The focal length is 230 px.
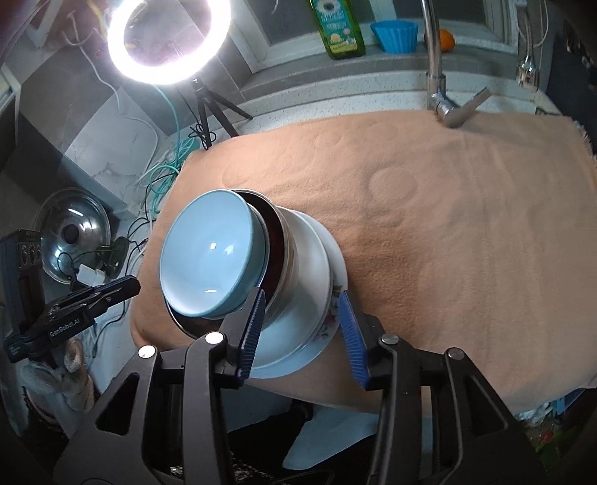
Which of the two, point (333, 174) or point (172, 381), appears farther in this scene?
point (333, 174)

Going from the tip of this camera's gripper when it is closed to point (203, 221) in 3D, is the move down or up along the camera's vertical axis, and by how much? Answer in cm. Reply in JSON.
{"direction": "up", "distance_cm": 5.1}

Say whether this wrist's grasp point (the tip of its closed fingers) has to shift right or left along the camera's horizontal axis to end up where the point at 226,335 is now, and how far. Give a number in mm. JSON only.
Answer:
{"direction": "left", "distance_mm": 29}

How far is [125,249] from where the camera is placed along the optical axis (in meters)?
0.513

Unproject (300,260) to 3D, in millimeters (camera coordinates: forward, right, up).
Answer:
(206, 1, -21)

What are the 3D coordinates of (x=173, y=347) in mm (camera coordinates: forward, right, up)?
(289, -197, -172)

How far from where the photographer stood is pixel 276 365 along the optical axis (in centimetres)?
19.0

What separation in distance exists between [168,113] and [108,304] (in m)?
0.667

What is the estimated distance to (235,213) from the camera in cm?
17.8

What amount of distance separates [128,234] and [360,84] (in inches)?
29.25

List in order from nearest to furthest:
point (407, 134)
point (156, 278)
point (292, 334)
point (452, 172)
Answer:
1. point (292, 334)
2. point (452, 172)
3. point (407, 134)
4. point (156, 278)

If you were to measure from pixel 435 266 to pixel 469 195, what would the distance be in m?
0.109

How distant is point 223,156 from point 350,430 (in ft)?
3.339

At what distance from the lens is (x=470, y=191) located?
0.229m

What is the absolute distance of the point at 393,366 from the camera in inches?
2.45

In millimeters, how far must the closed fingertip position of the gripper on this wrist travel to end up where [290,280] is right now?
46

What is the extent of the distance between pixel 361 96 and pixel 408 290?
1.453 feet

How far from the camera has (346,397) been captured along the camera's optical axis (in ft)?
0.624

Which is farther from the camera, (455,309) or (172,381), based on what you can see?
(455,309)

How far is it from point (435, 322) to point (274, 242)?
0.178m

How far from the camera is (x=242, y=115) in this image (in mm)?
531

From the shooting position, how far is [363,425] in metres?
0.644

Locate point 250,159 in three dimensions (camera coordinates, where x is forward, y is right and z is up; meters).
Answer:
(0.406, -0.093, 0.145)

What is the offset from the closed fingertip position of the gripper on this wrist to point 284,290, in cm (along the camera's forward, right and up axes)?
(3.9, -1.3, -0.4)

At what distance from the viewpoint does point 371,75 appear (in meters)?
0.397

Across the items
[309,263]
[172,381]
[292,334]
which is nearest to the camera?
[172,381]

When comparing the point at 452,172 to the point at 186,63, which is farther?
the point at 186,63
